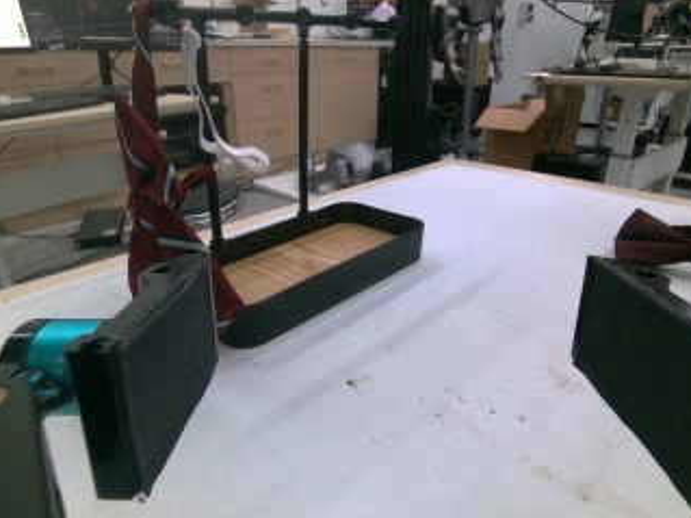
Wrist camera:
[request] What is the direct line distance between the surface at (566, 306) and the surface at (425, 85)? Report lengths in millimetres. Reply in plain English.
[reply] Roughly 1326 mm in a straight line.
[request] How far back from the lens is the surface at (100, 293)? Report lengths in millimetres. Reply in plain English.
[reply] Estimated at 355 mm.
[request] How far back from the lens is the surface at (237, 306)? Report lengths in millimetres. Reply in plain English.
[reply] Its depth is about 231 mm.
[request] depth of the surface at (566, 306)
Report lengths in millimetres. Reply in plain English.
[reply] I'd estimate 334 mm.
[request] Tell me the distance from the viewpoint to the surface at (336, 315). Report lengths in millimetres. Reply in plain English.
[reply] It's about 326 mm away.
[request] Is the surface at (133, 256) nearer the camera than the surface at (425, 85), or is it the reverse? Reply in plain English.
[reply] I'd say the surface at (133, 256).
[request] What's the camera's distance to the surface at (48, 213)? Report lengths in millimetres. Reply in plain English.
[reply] Approximately 2288 mm.
